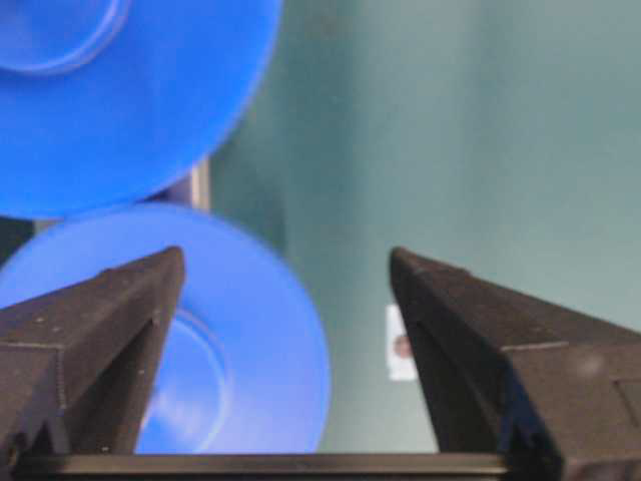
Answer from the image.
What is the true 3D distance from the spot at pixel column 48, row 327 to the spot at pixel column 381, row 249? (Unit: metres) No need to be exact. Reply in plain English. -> Going straight from the spot at pixel column 48, row 327 to the spot at pixel column 381, row 249 covers 0.16 metres.
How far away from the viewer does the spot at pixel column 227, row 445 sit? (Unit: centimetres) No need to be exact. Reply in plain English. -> From the viewpoint of this photo, the spot at pixel column 227, row 445 is 20 centimetres away.
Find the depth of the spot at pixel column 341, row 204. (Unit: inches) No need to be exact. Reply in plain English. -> The depth of the spot at pixel column 341, row 204 is 10 inches.
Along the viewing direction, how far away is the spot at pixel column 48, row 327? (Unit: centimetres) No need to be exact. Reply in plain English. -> Measured from the camera, the spot at pixel column 48, row 327 is 10 centimetres away.
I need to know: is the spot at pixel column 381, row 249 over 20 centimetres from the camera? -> yes
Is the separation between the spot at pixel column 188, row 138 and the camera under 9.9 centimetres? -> no
